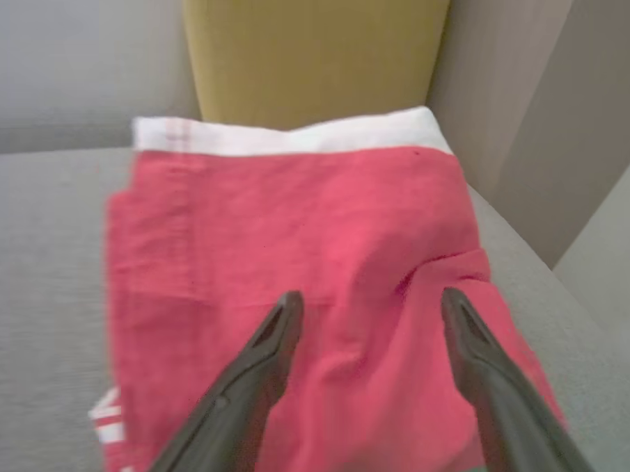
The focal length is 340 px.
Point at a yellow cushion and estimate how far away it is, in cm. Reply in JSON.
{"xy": [305, 60], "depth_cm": 38.7}
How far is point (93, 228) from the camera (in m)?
0.225
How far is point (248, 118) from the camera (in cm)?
42.1
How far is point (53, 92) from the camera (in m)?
0.421
